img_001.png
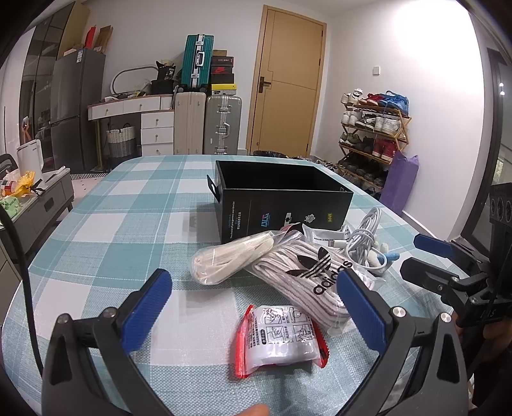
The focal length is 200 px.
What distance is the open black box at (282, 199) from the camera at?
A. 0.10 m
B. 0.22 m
B
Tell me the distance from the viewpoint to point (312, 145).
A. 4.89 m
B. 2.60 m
B
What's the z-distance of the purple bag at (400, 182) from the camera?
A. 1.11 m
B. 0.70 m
A
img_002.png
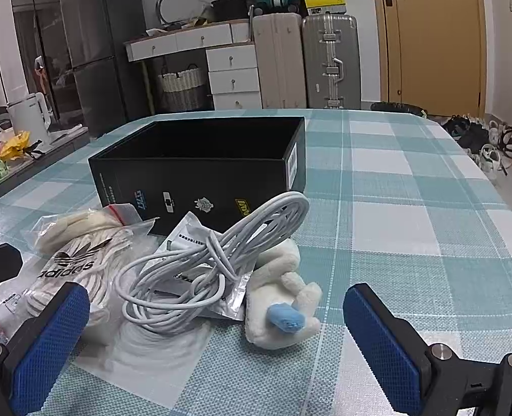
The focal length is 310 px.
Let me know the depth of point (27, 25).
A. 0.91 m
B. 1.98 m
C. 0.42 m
B
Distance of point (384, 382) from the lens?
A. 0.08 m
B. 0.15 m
A
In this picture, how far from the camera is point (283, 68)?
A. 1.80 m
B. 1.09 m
A
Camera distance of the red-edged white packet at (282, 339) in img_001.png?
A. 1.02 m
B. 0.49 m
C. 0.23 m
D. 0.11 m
D
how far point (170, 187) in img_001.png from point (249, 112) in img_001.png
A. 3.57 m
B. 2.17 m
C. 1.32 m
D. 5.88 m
B
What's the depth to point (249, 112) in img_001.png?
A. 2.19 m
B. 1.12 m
A
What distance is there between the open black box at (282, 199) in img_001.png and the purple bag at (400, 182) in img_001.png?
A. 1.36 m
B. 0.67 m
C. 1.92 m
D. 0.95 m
A
